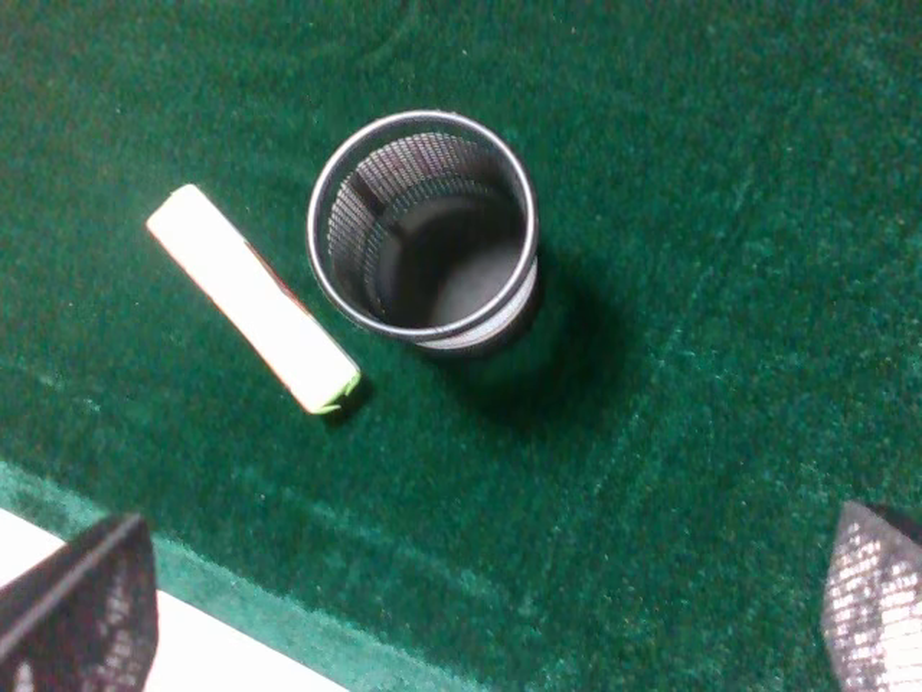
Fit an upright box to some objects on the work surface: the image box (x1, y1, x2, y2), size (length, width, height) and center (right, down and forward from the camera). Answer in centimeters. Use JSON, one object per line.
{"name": "black mesh pen holder", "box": [307, 111, 539, 355], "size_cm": [8.9, 8.4, 9.8], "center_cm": [-0.8, -3.9, 37.7]}

